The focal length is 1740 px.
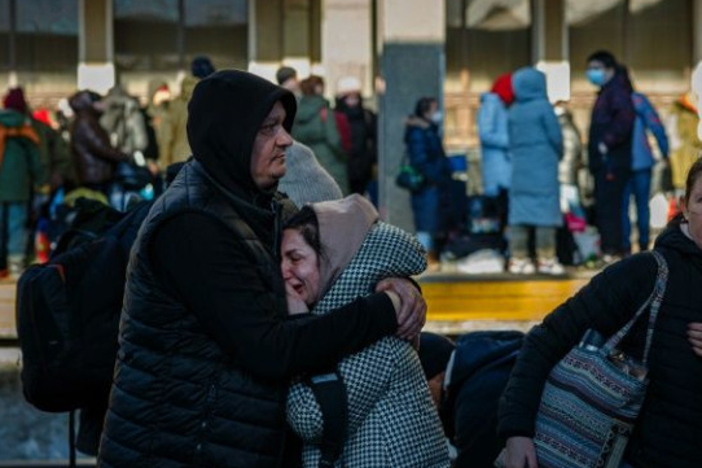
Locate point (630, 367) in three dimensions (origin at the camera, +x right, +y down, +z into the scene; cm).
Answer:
(74, 35, 457)

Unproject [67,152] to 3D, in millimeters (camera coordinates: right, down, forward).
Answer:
(-2913, -840, 17966)

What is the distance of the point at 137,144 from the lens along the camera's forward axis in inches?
747

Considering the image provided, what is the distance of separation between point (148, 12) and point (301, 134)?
10380 mm

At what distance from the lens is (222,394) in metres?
4.21

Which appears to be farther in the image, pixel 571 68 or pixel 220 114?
pixel 571 68

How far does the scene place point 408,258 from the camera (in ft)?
14.5

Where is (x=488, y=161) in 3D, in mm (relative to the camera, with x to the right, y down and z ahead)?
(1338, -704, 16836)

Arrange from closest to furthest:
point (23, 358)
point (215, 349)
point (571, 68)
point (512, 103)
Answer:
point (215, 349)
point (23, 358)
point (512, 103)
point (571, 68)

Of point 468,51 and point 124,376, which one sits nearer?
point 124,376

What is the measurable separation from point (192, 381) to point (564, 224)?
13491 millimetres

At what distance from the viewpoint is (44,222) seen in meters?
17.1

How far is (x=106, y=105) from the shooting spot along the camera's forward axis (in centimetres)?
1914

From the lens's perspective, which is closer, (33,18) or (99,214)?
(99,214)

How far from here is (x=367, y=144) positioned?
18.2 m

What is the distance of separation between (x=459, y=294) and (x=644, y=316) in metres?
9.64

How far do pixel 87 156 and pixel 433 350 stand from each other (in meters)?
11.6

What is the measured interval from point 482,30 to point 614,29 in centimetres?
208

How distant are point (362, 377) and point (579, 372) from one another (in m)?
0.68

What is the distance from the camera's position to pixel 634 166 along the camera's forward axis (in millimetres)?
16227

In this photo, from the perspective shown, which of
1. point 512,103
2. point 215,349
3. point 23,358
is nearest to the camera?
point 215,349

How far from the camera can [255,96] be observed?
4309mm

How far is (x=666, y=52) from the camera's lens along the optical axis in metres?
26.8
